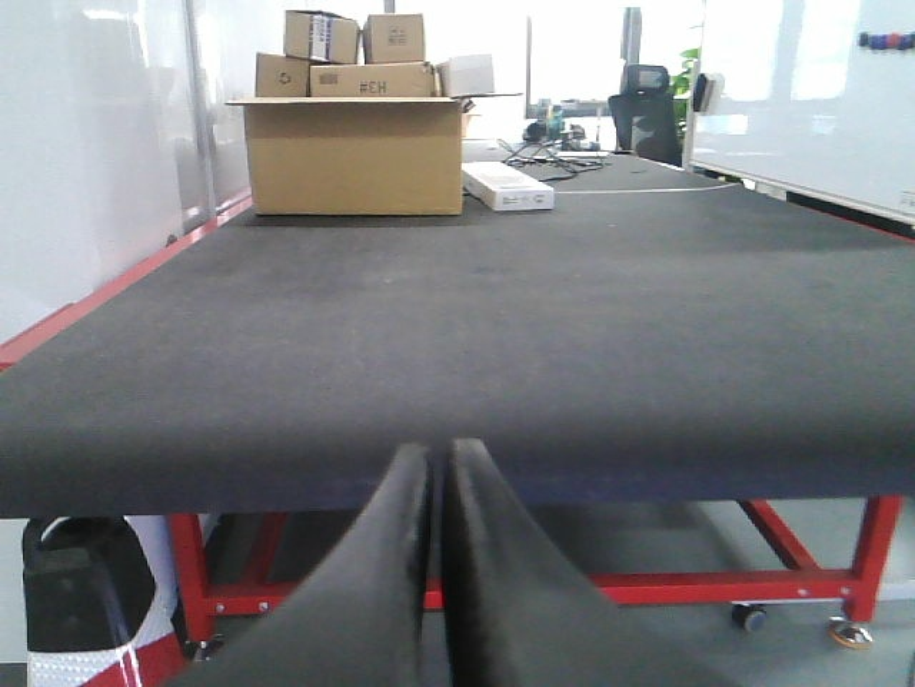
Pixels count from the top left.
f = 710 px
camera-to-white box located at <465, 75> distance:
5 ft
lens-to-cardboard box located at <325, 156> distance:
5 ft
